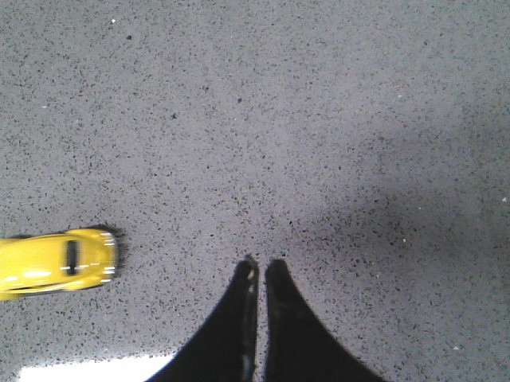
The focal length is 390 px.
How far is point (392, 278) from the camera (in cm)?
29.7
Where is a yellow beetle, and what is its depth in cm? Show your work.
Location: (75, 259)
Opposite edges: (54, 234), (61, 289)
Apparent size = √((61 - 54)² + (289 - 234)²) = 55 px
Actual size ≈ 4.1 cm
Depth = focal length · actual size / apparent size = 390 · 4.1 / 55 = 29.1 cm
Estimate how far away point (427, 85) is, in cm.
33.2
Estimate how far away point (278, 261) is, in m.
0.306
